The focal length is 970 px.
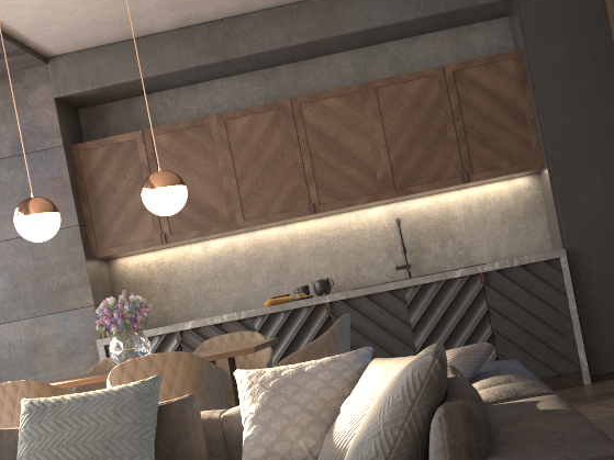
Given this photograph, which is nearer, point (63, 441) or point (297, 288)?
point (63, 441)

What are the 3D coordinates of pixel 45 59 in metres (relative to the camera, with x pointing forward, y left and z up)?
(7.25, 1.91, 1.24)

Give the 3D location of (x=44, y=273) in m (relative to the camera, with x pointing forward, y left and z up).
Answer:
(7.19, 1.93, -0.33)

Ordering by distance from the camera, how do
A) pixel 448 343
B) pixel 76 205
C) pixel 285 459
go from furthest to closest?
1. pixel 76 205
2. pixel 448 343
3. pixel 285 459

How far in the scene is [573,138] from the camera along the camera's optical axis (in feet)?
22.2

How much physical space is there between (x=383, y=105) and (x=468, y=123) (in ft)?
2.05

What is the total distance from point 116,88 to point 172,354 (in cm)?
358

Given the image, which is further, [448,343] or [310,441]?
[448,343]

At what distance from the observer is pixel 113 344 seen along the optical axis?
5.02 m

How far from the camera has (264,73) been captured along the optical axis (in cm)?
758

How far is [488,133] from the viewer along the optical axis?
276 inches

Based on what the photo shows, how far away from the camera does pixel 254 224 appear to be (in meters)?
7.17

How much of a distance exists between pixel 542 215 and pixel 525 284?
78cm

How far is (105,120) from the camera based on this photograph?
7.71 m

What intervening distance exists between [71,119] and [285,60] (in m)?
1.69

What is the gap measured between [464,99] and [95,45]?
2.70m

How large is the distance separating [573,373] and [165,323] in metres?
3.11

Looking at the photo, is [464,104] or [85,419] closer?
[85,419]

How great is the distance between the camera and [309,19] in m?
7.06

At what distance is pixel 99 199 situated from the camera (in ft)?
24.0

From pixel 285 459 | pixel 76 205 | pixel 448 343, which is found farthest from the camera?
pixel 76 205

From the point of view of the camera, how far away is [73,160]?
7356mm

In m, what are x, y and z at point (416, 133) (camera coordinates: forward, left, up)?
(7.07, -0.80, 0.70)
